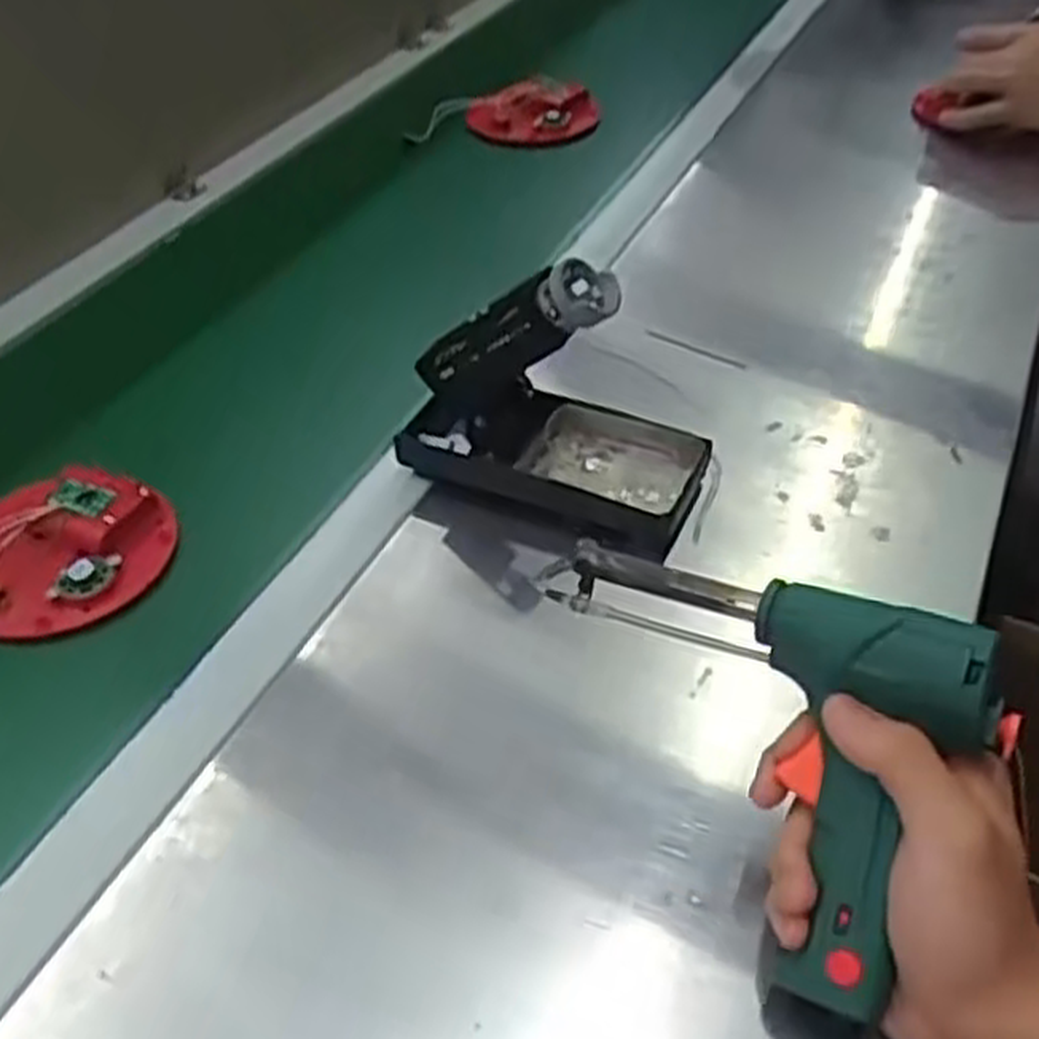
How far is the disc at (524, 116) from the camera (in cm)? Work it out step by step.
Edges: (465, 114), (600, 114)
True span ≈ 13.7 cm
Span in the image = 600 - 465 = 135 px
Focal length ≈ 1090 px
Distance = focal length · true span / span in the image = 1090 · 13.7 / 135 = 110.6 cm
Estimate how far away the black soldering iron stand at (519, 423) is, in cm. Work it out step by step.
Edges: (416, 360), (708, 466)
True span ≈ 17.0 cm
Span in the image = √((708 - 416)² + (466 - 360)²) = 311 px
Distance = focal length · true span / span in the image = 1090 · 17.0 / 311 = 59.6 cm
